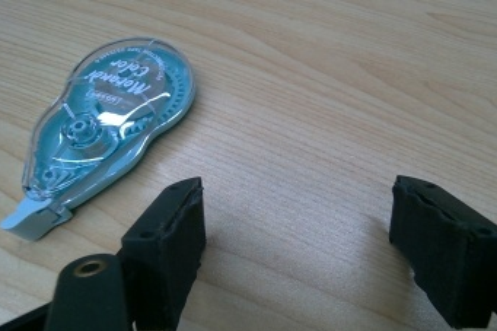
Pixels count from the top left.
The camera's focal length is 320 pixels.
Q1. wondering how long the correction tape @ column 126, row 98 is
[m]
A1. 0.082m

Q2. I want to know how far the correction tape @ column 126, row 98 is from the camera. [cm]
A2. 12.3cm

